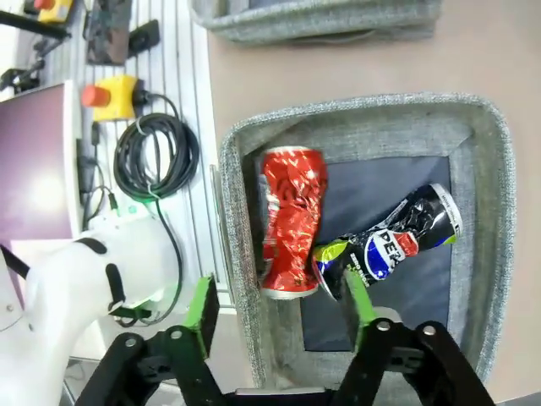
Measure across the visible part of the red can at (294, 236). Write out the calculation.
True size ≈ 12.4 cm
Endpoints: (294, 298), (295, 146)
Size in the image = sqrt((295 - 294)^2 + (298 - 146)^2) = 152 px
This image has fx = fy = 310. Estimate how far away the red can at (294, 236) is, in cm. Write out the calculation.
Distance from the camera = focal length * true size / size in the image = 310 * 12.4 / 152 = 25.3 cm
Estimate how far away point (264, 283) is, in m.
0.260
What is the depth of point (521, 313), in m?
0.253
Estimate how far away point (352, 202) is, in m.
0.285
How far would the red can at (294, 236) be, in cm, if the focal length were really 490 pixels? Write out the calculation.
Distance from the camera = focal length * true size / size in the image = 490 * 12.4 / 152 = 40.0 cm
